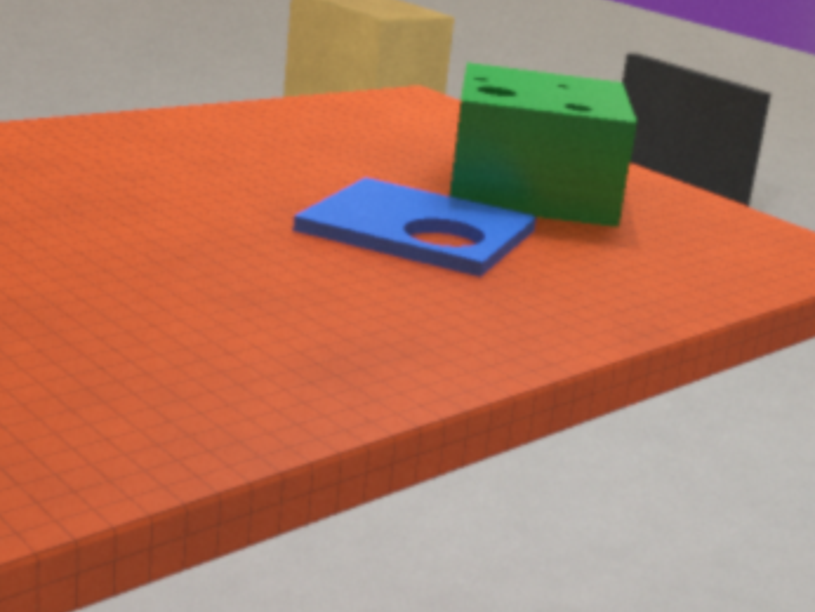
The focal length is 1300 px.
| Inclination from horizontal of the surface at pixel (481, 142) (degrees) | 90 |
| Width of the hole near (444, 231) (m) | 0.050 |
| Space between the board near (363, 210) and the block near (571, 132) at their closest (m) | 0.009 |
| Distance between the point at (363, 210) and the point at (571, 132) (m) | 0.147 |
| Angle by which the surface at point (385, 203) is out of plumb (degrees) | 90 |
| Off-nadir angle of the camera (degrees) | 67 |
